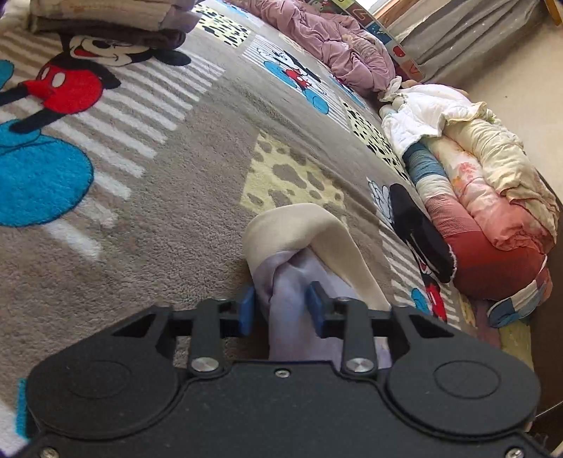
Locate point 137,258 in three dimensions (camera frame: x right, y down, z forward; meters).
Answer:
(-0.083, 0.018, 0.133)

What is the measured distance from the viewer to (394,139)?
0.84 m

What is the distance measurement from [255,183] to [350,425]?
223mm

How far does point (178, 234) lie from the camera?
16.1cm

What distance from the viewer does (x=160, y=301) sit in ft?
0.42

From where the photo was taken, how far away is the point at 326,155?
38.5 cm

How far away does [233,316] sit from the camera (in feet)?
0.31

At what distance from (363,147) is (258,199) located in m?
0.43

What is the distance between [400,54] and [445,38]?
1.162 ft

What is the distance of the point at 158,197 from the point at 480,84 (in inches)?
83.28

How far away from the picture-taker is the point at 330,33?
3.449 ft

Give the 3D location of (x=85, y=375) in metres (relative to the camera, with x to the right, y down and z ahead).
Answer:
(-0.050, 0.038, 0.044)

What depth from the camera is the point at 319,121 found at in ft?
1.53

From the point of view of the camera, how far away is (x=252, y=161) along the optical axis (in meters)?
0.26

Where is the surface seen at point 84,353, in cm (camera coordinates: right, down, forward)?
(-5.6, 3.6, 5.2)

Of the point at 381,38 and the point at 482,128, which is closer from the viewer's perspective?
the point at 482,128

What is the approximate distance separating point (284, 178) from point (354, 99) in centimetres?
83.7

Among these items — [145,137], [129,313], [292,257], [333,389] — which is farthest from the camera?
[145,137]

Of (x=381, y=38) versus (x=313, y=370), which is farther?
(x=381, y=38)

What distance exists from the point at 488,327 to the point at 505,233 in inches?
10.84

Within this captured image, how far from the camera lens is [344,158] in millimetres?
435

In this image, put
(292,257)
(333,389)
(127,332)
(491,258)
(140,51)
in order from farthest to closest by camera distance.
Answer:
(491,258) → (140,51) → (292,257) → (127,332) → (333,389)

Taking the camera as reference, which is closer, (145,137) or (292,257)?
(292,257)
